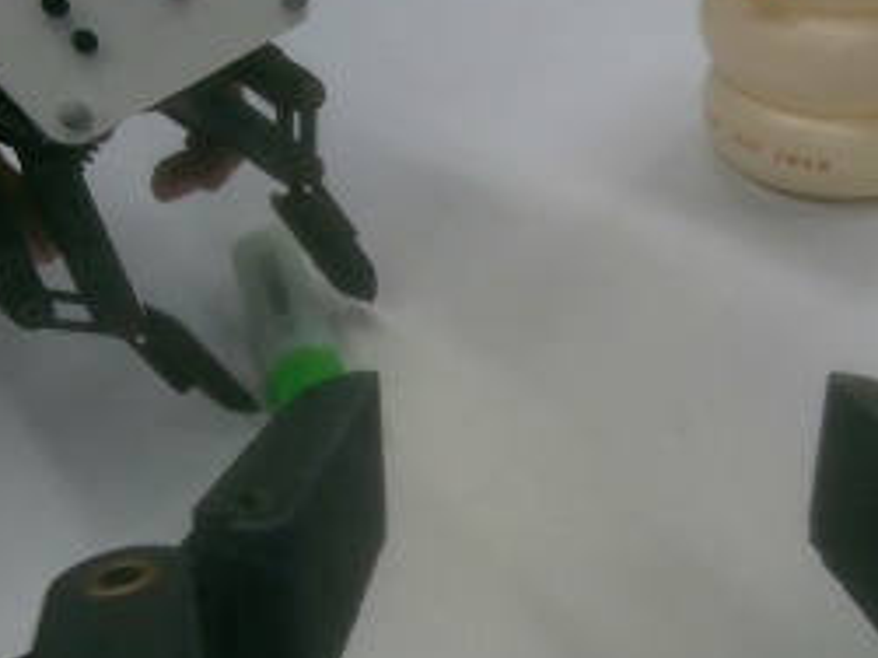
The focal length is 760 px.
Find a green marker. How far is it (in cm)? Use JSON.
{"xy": [299, 355], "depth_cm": 23.9}
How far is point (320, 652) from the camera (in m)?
0.073
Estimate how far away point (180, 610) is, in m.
0.061
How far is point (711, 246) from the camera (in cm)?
25.5
